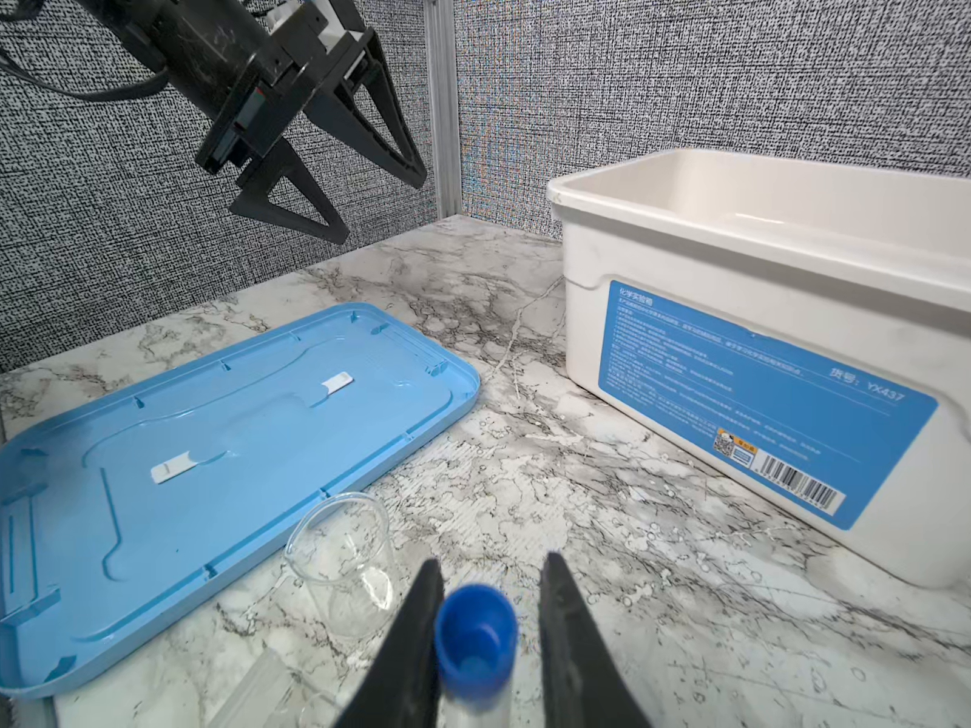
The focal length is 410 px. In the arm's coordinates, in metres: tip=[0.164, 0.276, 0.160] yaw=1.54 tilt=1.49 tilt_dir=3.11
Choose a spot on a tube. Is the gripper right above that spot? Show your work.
Tube: at (477, 636)
Where the gripper would land: below the picture
Error right in the picture ≈ 0.000 m
Error up in the picture ≈ -0.015 m (measured in the arm's xy plane; from this camera angle, the point appears above the landing spot)
Picture right, in the arm's axes = (cos(yaw), sin(yaw)) = (cos(1.54), sin(1.54)) = (0.031, 1.000)
Picture up, in the arm's axes = (-sin(yaw), cos(yaw)) = (-1.000, 0.031)
Move = error right × picture right + error up × picture up = 0.000 × (0.031, 1.000) + (-0.015) × (-1.000, 0.031) = (0.015, 0.000) m
Target = tip + move = (0.164, 0.276) + (0.015, 0.000) = (0.179, 0.276) m
Length of the move = √(0.015² + 0.000²) = 0.015 m
Lined up (within 0.02 m)? 0.015 < 0.02, so yes
